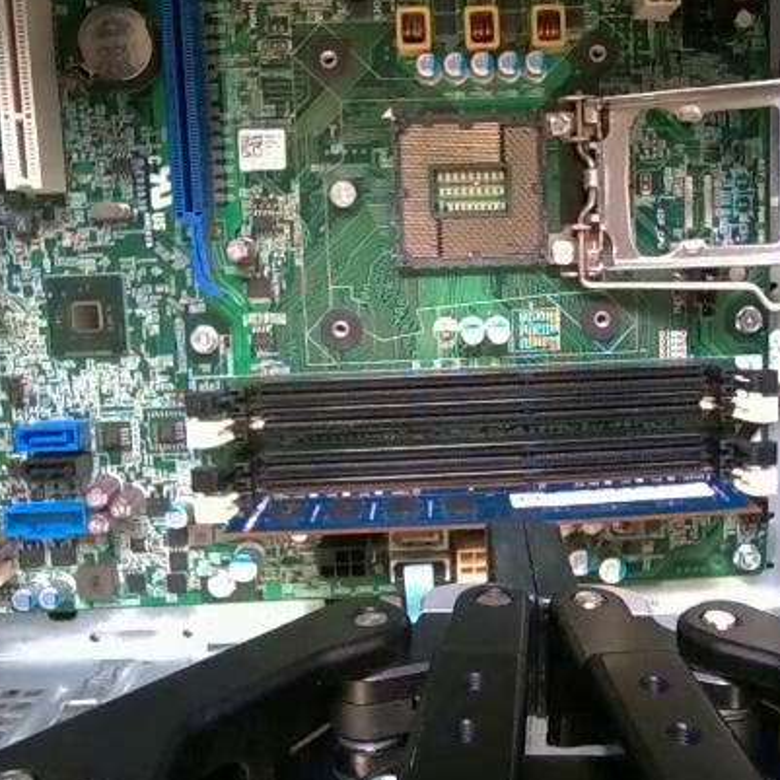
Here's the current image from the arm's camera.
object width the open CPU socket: 4.0 centimeters
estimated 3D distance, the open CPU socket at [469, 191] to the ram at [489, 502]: 8.6 centimeters
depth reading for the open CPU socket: 21.8 centimeters
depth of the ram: 20.5 centimeters
